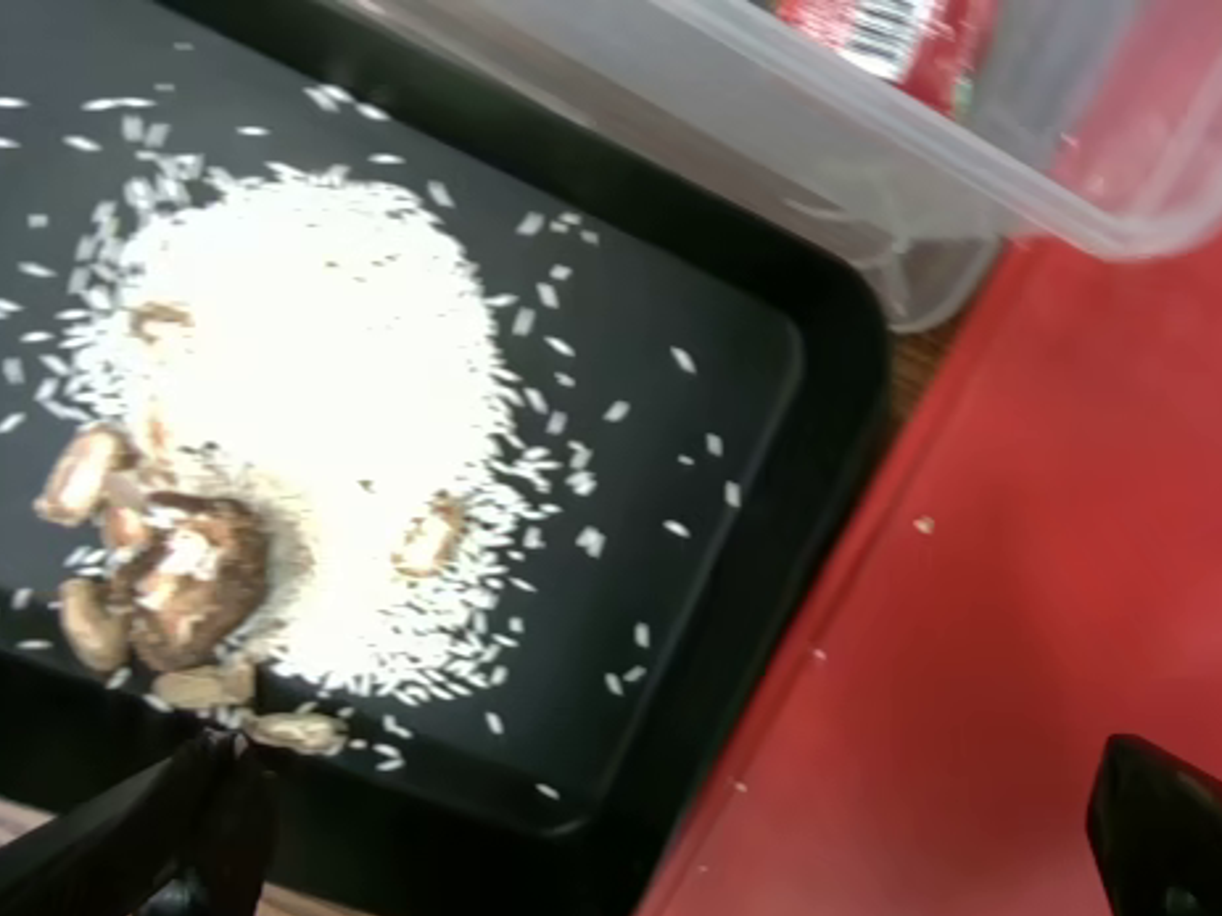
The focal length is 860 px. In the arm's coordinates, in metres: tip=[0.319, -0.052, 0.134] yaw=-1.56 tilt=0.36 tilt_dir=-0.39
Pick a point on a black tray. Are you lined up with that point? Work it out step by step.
Black tray: pixel (431, 843)
Spot straight below the gripper: (605, 535)
Offset right in the image: about -0.049 m
Offset up in the image: about -0.082 m
Image right, in the arm's axes = (cos(yaw), sin(yaw)) = (cos(-1.56), sin(-1.56)) = (0.011, -1.000)
Image up, in the arm's axes = (-sin(yaw), cos(yaw)) = (1.000, 0.011)
Move = offset right * image right + offset up * image up = -0.049 * (0.011, -1.000) + (-0.082) * (1.000, 0.011) = (-0.083, 0.048) m
New position = tip + move = (0.319, -0.052) + (-0.083, 0.048) = (0.236, -0.004) m
Distance to move = sqrt((-0.083)^2 + 0.048^2) = 0.096 m
Lined up (within 0.02 m)? 0.096 >= 0.02, so no
